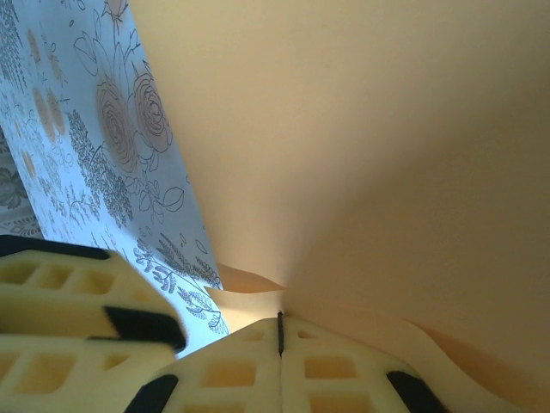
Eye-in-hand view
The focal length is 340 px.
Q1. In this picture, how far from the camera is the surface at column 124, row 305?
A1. ~0.099 meters

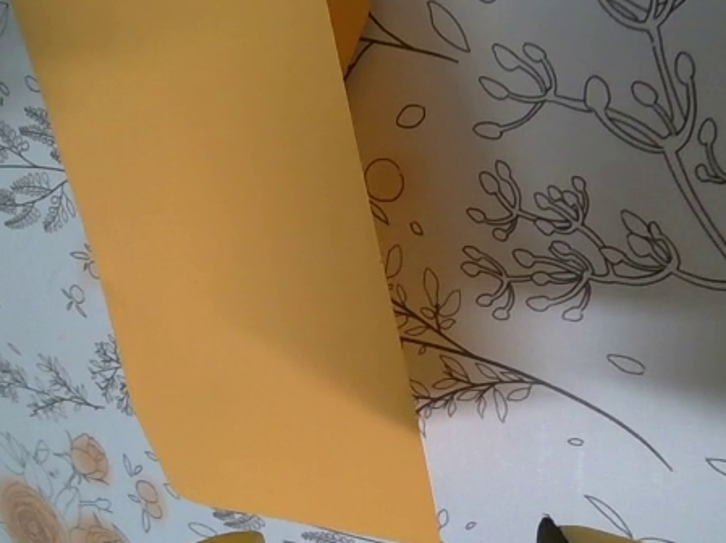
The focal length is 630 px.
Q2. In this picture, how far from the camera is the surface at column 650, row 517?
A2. ~0.117 meters

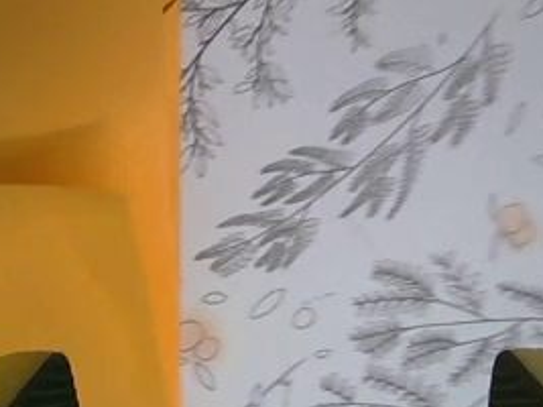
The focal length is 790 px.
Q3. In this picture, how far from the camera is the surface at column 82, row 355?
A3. ~0.209 meters

